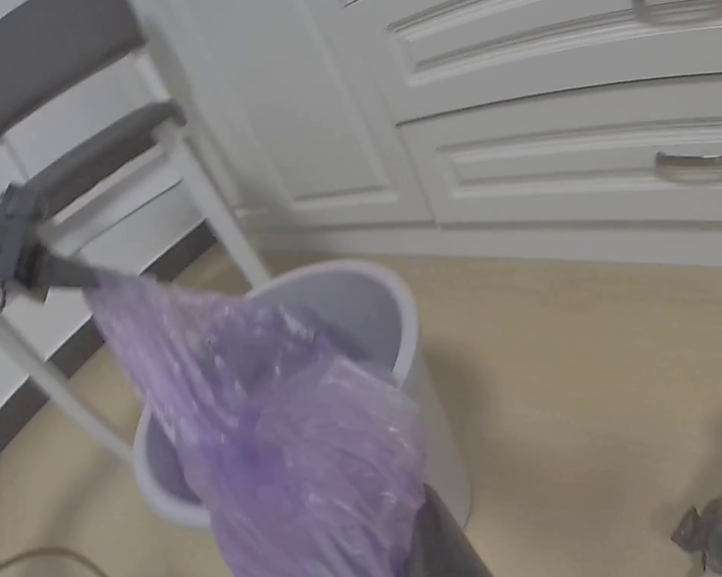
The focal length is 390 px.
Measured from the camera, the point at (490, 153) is 50.6 centimetres away.
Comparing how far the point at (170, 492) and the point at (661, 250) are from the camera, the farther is the point at (661, 250).
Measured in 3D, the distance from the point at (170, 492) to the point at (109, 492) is 53.6 centimetres.
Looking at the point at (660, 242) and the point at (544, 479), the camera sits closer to the point at (544, 479).
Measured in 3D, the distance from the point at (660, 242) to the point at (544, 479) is 34.7 centimetres.
